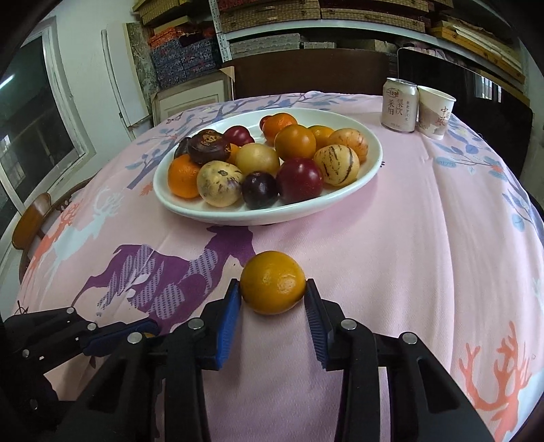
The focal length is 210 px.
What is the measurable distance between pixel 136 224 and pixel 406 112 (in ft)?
1.378

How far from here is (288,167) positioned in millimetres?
154

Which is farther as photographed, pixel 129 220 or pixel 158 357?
pixel 129 220

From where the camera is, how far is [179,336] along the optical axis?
0.069m

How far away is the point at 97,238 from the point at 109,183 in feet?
0.496

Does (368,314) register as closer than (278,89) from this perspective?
Yes

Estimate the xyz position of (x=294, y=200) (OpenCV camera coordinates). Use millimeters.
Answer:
(16, -24, 159)

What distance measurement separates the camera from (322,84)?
850 mm

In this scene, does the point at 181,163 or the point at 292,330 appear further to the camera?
the point at 181,163

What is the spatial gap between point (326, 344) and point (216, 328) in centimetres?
4.5

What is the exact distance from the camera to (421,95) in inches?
8.71

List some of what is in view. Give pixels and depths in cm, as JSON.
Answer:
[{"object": "can", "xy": [400, 104], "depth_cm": 24.2}, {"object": "white bowl", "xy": [322, 204], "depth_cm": 13.6}]

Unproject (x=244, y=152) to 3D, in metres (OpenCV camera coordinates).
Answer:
(-0.026, -0.073, 0.180)

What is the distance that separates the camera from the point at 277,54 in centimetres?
79.7

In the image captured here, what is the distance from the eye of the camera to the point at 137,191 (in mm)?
262

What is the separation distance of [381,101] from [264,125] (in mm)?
360

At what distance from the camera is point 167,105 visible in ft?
3.526

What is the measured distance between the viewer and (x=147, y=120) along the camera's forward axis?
116.1 cm
